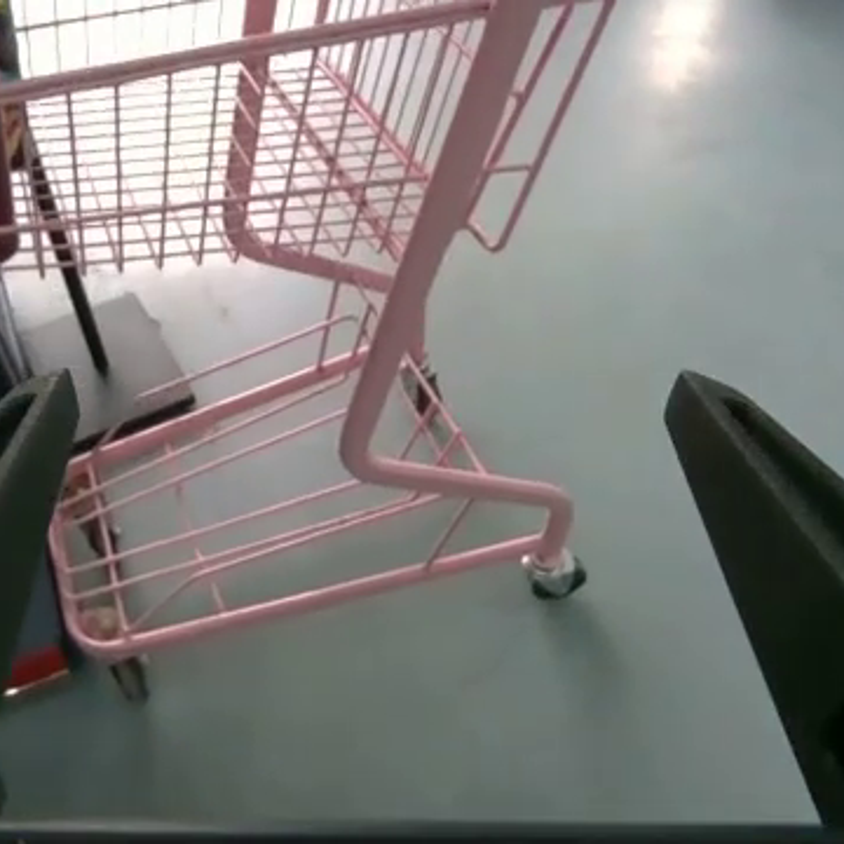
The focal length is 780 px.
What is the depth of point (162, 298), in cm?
144.0
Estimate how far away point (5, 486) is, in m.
0.095
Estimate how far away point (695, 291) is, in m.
1.406
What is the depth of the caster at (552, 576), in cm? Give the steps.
Actual span ≈ 7.4 cm
Opposite edges: (527, 579), (586, 572)
Span in the image = √((586 - 527)² + (579 - 572)²) = 59 px
Distance = focal length × actual span / span in the image = 780 × 7.4 / 59 = 97.8 cm
